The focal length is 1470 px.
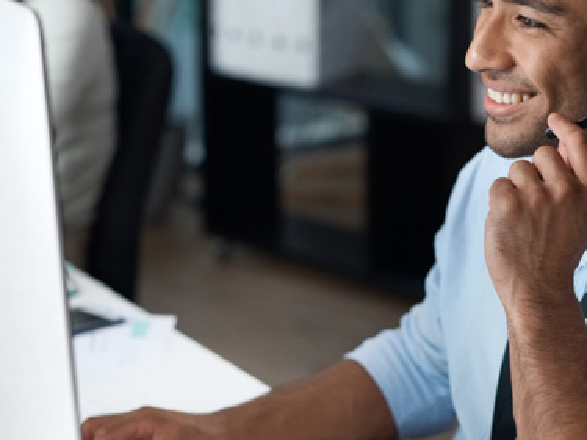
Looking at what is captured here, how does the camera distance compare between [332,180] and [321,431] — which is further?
[332,180]

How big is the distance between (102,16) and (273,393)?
1.30 metres

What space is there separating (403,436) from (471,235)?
239 mm

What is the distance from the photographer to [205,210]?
4620 mm

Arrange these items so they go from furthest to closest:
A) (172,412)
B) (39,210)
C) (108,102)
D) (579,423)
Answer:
(108,102) > (172,412) > (579,423) > (39,210)

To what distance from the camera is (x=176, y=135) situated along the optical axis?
4.96 m

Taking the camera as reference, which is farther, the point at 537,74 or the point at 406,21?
the point at 406,21

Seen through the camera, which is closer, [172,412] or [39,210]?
[39,210]

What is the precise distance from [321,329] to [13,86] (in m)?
3.14

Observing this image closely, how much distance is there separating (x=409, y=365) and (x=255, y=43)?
2707mm

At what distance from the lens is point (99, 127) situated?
2.60m

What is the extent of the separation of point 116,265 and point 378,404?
0.96 m

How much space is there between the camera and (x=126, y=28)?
8.50 ft

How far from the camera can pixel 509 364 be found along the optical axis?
53.7 inches

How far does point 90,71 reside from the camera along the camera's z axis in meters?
2.57

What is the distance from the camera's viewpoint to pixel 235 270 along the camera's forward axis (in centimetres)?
451

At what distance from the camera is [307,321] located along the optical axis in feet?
13.2

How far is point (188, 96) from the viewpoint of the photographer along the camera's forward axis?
5.56 m

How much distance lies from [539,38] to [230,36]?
3062 millimetres

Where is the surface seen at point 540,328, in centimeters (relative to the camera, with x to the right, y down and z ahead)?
(20, 9, 119)

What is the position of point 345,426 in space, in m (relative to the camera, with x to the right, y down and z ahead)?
(0.05, 0.22, 1.53)

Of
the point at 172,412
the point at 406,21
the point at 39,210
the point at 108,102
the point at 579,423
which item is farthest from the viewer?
the point at 406,21

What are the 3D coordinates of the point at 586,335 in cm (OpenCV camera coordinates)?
(24, 9, 120)
